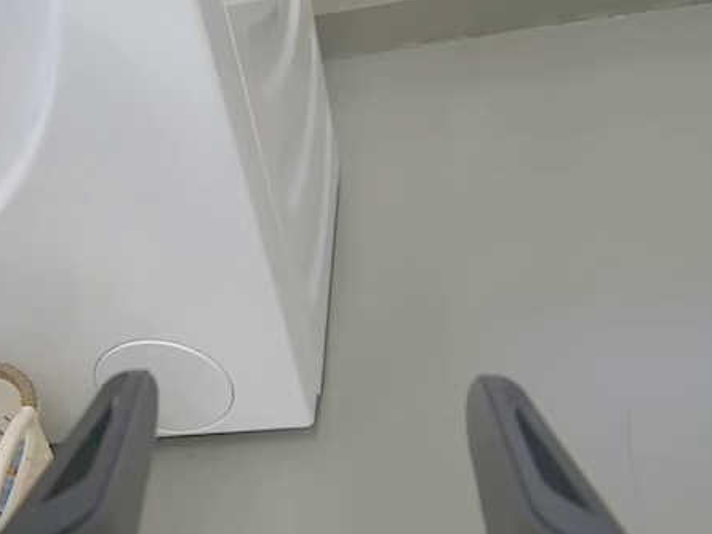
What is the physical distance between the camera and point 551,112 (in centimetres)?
94.4

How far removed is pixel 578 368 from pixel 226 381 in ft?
0.886

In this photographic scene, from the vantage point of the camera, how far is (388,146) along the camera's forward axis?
3.099 ft

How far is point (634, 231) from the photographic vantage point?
0.748 meters

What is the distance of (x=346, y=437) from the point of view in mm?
613

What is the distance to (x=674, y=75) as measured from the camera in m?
0.959

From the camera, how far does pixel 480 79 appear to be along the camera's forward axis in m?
1.038

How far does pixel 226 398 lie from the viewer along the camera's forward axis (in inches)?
22.86

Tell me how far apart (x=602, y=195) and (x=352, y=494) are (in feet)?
1.335

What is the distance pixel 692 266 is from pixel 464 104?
0.388 m

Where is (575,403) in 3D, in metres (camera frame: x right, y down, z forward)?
(0.160, 0.100, 0.601)

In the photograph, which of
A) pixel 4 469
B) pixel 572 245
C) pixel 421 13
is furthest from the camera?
pixel 421 13

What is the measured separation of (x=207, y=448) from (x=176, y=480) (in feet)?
0.113

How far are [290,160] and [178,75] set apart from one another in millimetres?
185

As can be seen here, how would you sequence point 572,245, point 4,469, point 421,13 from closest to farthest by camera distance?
point 4,469 → point 572,245 → point 421,13

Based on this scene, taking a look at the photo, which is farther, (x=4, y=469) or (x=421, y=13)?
(x=421, y=13)

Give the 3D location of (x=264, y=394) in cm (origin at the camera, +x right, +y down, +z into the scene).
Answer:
(-6.6, 9.2, 57.6)

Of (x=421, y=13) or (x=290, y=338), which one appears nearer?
(x=290, y=338)

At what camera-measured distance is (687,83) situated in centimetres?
94.1

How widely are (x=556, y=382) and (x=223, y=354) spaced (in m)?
0.255

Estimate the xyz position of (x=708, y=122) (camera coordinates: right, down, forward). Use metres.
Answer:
(0.371, -0.154, 0.873)

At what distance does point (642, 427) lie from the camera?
22.70 inches
